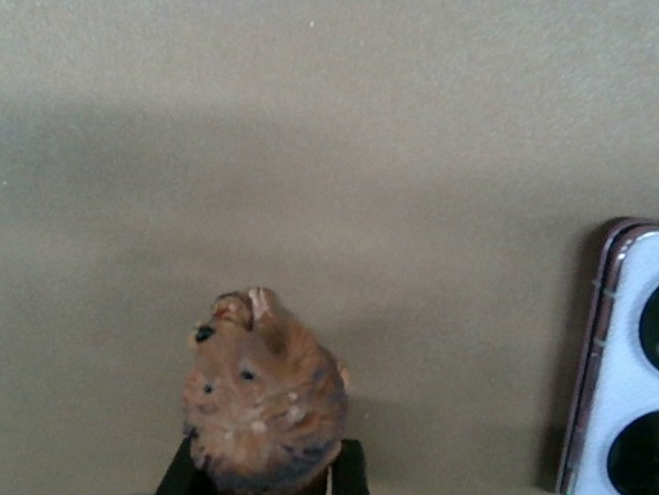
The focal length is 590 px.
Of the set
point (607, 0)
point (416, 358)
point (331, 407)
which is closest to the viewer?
point (331, 407)

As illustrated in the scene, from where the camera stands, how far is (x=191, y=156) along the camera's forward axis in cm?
16.2

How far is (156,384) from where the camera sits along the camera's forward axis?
179 millimetres

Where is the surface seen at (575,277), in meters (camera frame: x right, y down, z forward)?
(0.067, 0.008, 0.164)

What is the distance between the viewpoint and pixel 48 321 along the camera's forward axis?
176 mm

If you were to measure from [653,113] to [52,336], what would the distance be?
0.588 ft

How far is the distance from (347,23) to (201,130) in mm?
47

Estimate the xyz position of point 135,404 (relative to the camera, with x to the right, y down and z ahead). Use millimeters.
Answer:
(-61, 49, 181)

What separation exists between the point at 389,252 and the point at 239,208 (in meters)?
0.04

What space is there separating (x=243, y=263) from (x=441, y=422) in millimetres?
75

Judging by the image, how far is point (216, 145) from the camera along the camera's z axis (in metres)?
0.16

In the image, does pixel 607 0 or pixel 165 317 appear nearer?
pixel 607 0

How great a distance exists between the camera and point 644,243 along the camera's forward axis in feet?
0.47

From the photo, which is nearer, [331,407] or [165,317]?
[331,407]

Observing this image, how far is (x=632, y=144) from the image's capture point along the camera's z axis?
155 millimetres

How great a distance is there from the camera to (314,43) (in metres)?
0.15

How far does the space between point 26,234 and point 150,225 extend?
0.04 metres

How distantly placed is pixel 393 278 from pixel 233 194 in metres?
0.05

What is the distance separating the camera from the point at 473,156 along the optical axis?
0.16m

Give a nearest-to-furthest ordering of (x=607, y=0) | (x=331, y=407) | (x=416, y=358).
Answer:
(x=331, y=407) → (x=607, y=0) → (x=416, y=358)

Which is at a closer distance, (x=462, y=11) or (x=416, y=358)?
(x=462, y=11)

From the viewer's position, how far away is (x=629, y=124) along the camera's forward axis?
154mm

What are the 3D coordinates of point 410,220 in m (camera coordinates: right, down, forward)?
(0.022, -0.007, 0.163)
